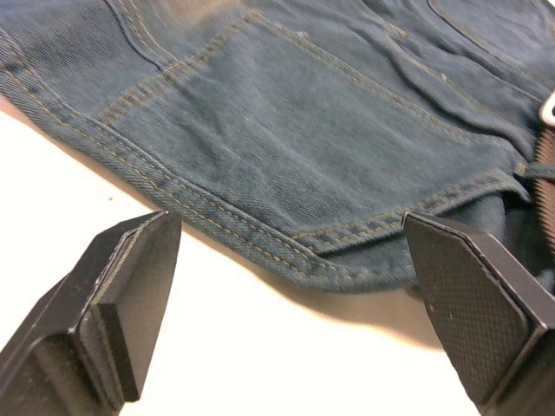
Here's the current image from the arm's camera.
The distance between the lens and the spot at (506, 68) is 26 cm.
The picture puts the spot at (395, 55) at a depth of 23 cm.
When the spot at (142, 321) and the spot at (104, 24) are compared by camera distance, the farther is the spot at (104, 24).
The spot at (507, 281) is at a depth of 6 cm.
